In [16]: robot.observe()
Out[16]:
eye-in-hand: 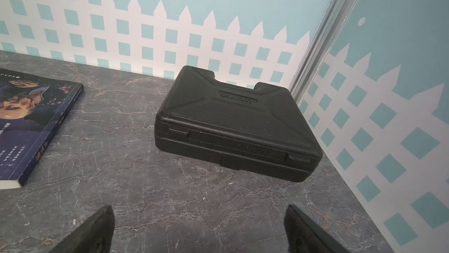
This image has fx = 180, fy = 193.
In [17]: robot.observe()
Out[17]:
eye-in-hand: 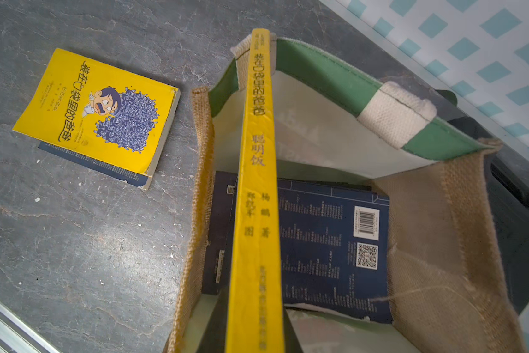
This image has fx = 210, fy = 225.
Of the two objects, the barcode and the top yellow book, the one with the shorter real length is the barcode.
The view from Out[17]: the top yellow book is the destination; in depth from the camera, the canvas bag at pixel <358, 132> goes farther
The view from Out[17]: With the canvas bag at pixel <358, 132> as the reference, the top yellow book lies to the left in the picture.
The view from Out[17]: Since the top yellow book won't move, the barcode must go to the left in the image to meet it.
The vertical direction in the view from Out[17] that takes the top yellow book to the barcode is down.
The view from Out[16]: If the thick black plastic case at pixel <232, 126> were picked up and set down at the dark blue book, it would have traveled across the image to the left.
